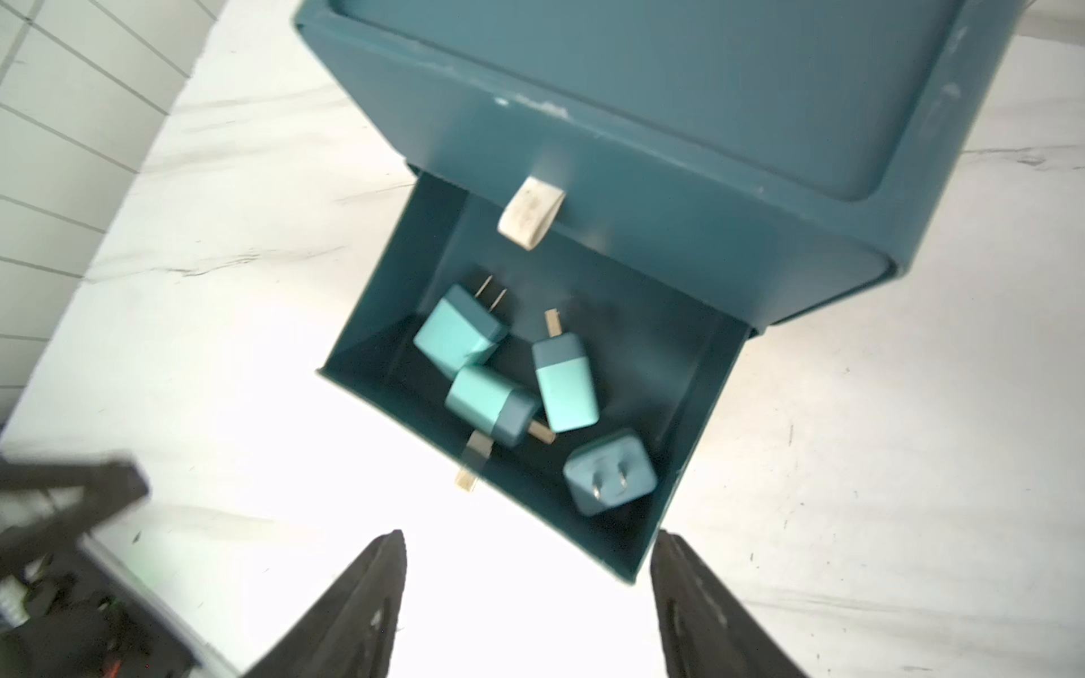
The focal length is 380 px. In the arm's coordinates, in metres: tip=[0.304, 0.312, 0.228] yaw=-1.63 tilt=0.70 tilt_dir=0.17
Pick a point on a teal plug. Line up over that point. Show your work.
Teal plug: at (563, 370)
Where the gripper would land: (571, 485)
Gap right in the picture ≈ -0.005 m
Gap up in the picture ≈ 0.060 m
Picture right, in the arm's axes = (cos(yaw), sin(yaw)) = (cos(-1.63), sin(-1.63)) = (-0.059, -0.998)
Picture up, in the arm's axes = (-sin(yaw), cos(yaw)) = (0.998, -0.059)
Move = gap right × picture right + gap up × picture up = -0.005 × (-0.059, -0.998) + 0.060 × (0.998, -0.059) = (0.060, 0.001) m
Goal = tip + move = (0.304, 0.312) + (0.060, 0.001) = (0.364, 0.313) m
Distance to move = √(0.060² + 0.001²) = 0.060 m
Lined up before the move (within 0.02 m)? 0.060 ≥ 0.02, so no
